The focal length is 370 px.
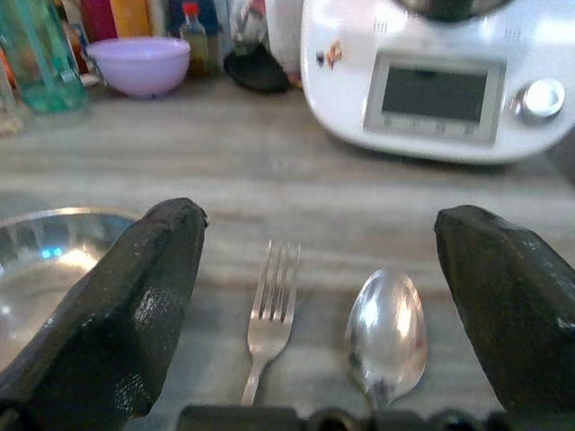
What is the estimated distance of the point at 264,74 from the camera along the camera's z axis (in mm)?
543

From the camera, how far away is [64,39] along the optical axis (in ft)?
1.501

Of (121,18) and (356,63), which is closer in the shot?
(356,63)

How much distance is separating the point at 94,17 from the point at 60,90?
0.628 ft

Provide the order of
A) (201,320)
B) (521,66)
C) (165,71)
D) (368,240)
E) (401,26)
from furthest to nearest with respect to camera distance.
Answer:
(165,71)
(401,26)
(521,66)
(368,240)
(201,320)

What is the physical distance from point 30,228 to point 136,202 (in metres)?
0.089

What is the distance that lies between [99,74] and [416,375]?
53.9 centimetres

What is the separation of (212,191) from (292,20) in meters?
0.359

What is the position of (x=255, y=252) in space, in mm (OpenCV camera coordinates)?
(-21, 29, 252)

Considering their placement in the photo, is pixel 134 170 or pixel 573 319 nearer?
pixel 573 319

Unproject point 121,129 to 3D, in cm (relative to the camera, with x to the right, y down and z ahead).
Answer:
(-19.6, -9.6, 43.3)

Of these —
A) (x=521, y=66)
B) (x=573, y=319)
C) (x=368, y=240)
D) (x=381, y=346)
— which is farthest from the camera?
(x=521, y=66)

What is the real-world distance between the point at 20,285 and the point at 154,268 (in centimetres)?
19.7

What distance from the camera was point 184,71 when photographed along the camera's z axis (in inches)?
20.91

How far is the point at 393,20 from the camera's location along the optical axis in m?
0.367

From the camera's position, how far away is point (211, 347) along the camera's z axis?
0.622ft

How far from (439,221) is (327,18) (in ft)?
1.135

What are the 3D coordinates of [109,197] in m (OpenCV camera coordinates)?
(-0.150, -0.011, 0.308)

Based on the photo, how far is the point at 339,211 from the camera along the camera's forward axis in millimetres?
296

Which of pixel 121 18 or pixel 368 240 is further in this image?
pixel 121 18

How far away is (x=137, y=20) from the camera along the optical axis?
1.901 ft

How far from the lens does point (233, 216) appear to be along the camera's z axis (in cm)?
28.8

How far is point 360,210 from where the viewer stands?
11.71 inches
